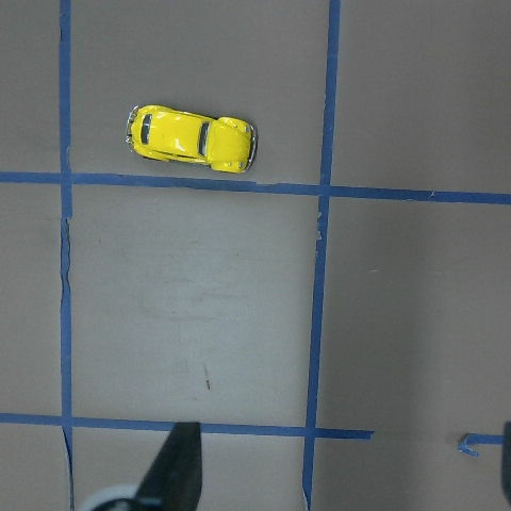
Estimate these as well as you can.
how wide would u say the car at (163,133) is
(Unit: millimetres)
approximately 42mm
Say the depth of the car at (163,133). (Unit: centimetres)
approximately 41.8cm
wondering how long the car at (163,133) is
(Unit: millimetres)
approximately 112mm
